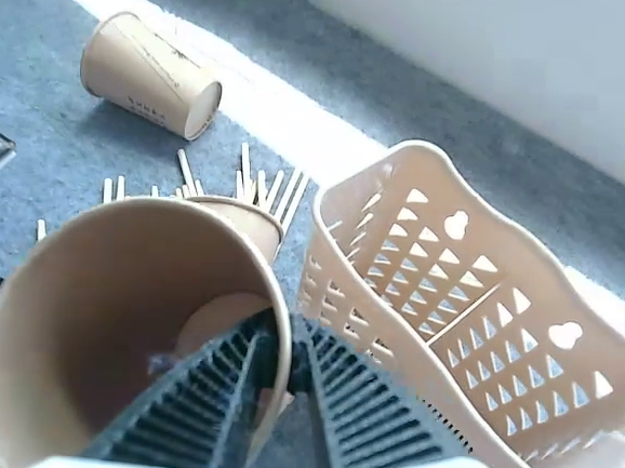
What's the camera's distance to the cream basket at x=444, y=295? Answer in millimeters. 272 mm.
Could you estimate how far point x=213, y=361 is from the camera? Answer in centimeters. 10.9 cm.
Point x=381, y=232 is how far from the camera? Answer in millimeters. 277 mm.
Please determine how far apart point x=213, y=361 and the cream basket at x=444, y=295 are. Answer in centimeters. 19.0 cm.
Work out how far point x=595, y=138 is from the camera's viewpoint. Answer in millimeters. 466 mm.
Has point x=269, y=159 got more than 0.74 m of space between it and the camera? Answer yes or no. No.
